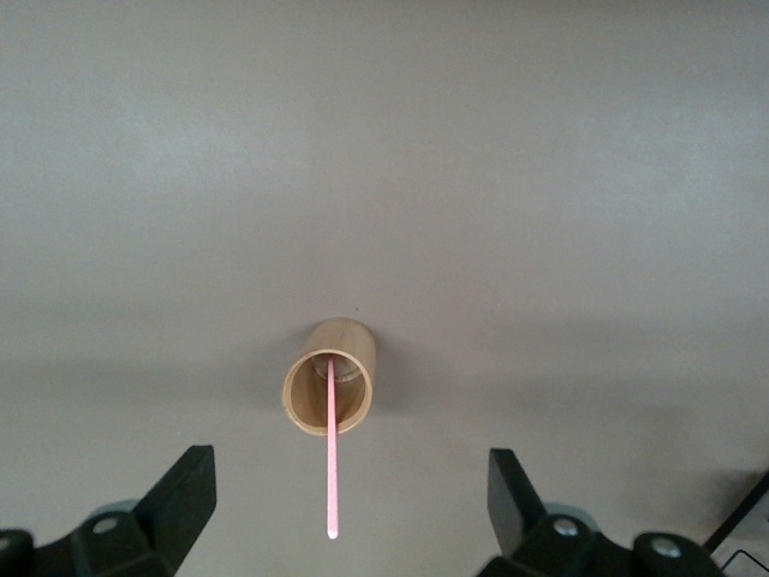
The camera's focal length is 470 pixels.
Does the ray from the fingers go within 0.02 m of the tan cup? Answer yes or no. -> No
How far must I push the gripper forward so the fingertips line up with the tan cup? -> 0.279 m
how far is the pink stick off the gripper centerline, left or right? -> Left by 0.028 m
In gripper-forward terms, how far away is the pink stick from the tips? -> 0.163 m
